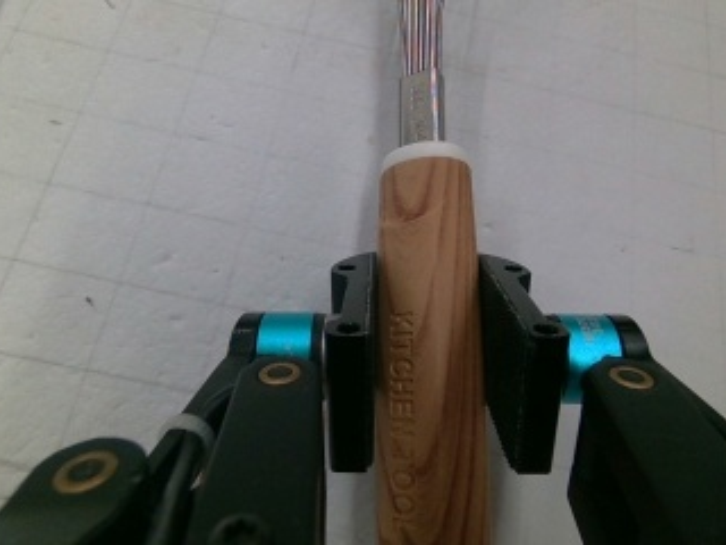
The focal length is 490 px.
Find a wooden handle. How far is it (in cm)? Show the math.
Location: (429, 407)
Endpoints: (382, 350), (479, 350)
Apparent span = 479 - 382 = 97 px
Real span ≈ 1.6 cm
Distance from the camera = focal length * real span / apparent span = 490 * 1.6 / 97 = 8.1 cm
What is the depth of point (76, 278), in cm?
10.8
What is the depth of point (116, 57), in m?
0.128
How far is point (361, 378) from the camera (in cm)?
7.1
